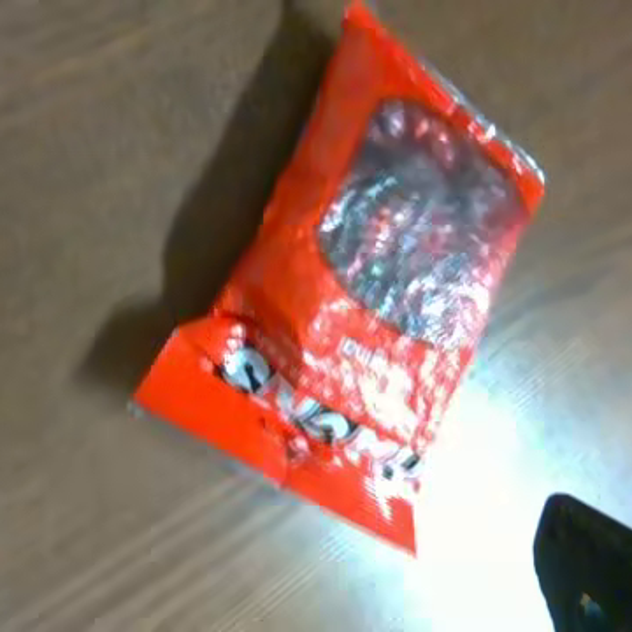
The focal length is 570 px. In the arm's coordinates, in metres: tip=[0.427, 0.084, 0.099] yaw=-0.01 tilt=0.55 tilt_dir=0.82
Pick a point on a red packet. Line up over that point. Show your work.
Red packet: at (351, 290)
Spot straight below the gripper: (137, 407)
Error right in the picture ≈ 0.063 m
Error up in the picture ≈ 0.041 m
Picture right, in the arm's axes = (cos(yaw), sin(yaw)) = (cos(-0.01), sin(-0.01)) = (1.000, -0.010)
Picture up, in the arm's axes = (-sin(yaw), cos(yaw)) = (0.010, 1.000)
Move = error right · picture right + error up · picture up = 0.063 · (1.000, -0.010) + 0.041 · (0.010, 1.000) = (0.063, 0.040) m
New position = tip + move = (0.427, 0.084) + (0.063, 0.040) = (0.490, 0.124) m
Distance to move = √(0.063² + 0.040²) = 0.075 m
Already lined up (within 0.02 m)? 0.075 ≥ 0.02, so no
